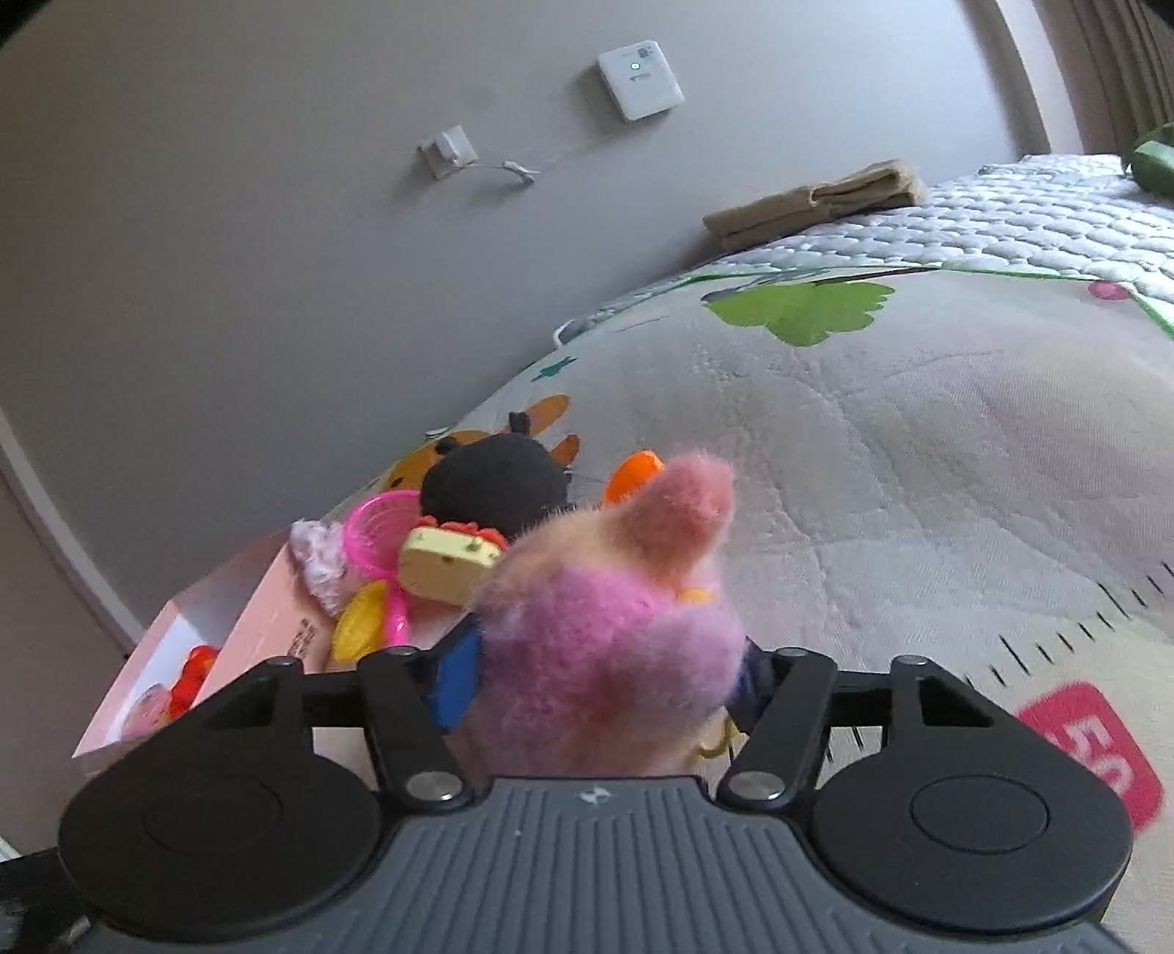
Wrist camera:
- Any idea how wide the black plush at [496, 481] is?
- Just about 8 cm.
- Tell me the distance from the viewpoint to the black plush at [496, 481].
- The black plush at [496, 481] sits about 28 cm away.
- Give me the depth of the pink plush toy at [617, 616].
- That's 10 cm.
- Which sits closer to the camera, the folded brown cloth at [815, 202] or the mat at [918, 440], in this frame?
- The mat is closer to the camera.
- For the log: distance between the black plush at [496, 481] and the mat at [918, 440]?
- It's about 20 cm.
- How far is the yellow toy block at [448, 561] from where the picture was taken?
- About 26 cm.
